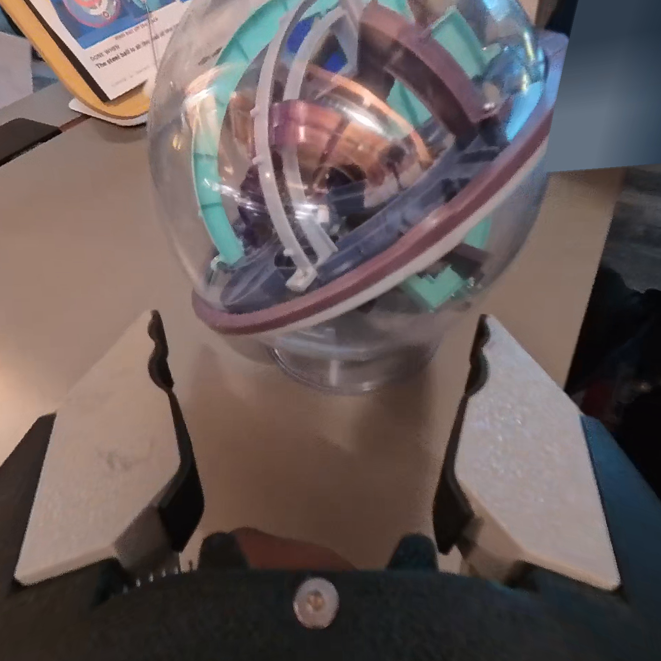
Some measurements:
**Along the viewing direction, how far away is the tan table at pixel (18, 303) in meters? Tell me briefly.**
0.274 m from the camera.

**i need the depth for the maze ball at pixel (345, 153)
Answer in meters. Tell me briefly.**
0.091 m, roughly.

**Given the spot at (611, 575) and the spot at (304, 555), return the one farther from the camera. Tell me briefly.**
It's the spot at (304, 555).

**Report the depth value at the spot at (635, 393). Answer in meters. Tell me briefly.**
The spot at (635, 393) sits about 0.257 m away.

